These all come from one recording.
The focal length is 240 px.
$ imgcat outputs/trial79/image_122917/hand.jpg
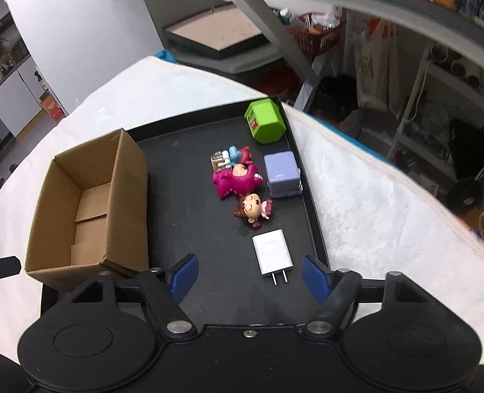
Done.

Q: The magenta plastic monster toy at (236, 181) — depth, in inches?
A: roughly 11 in
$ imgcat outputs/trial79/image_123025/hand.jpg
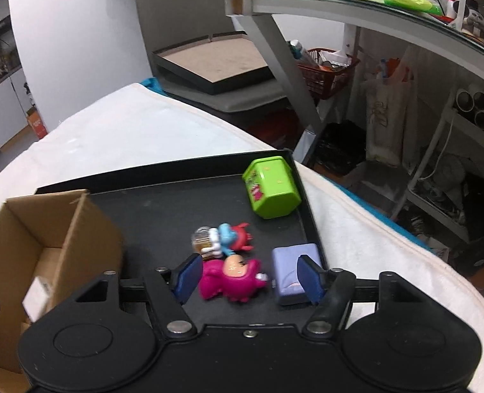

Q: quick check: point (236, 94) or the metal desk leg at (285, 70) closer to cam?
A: the metal desk leg at (285, 70)
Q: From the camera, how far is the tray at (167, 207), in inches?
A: roughly 11 in
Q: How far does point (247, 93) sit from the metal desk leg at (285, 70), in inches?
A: roughly 6 in
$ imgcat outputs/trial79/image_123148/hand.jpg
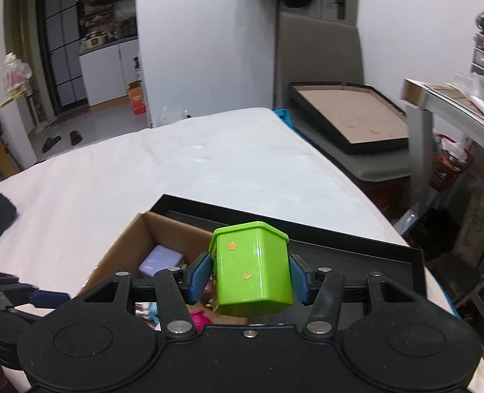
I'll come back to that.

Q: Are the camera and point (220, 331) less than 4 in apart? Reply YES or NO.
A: YES
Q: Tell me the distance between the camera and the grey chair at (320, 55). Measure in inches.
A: roughly 28 in
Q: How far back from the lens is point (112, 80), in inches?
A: roughly 82 in
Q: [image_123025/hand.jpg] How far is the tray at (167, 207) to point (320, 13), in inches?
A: roughly 12 in
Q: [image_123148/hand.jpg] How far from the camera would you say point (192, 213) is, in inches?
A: roughly 14 in
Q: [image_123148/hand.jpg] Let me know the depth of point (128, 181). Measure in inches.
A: roughly 18 in
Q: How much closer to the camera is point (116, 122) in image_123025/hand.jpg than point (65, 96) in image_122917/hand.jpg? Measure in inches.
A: 27 in
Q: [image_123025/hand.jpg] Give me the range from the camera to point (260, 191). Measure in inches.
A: roughly 9 in
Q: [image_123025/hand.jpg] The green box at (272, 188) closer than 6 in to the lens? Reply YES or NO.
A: NO
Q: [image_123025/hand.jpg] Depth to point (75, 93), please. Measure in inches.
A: roughly 44 in
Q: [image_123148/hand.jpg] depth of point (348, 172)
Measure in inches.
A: roughly 19 in
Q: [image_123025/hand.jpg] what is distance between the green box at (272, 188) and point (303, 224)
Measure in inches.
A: roughly 2 in
